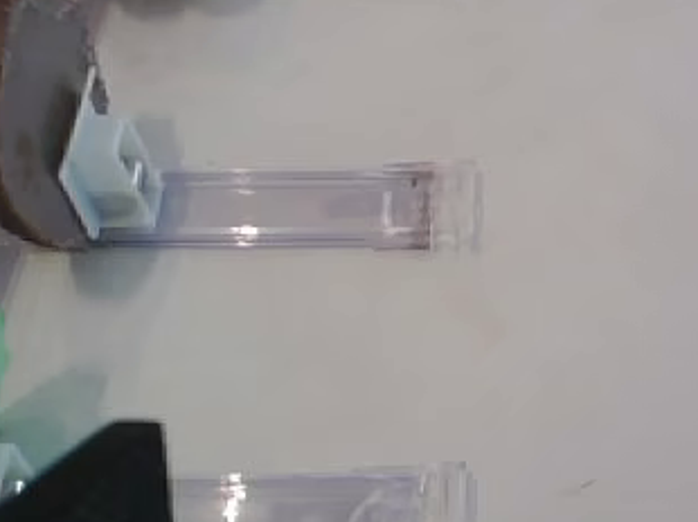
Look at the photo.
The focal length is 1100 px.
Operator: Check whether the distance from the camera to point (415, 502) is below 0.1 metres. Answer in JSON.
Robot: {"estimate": false}
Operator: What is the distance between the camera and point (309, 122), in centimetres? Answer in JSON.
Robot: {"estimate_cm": 44.1}
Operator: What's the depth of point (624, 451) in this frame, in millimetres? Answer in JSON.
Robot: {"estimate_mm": 338}
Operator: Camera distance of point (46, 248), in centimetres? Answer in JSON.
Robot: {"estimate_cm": 38.8}
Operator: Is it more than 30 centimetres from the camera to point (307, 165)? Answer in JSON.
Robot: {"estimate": true}
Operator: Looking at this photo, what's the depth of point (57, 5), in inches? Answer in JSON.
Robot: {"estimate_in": 15.1}
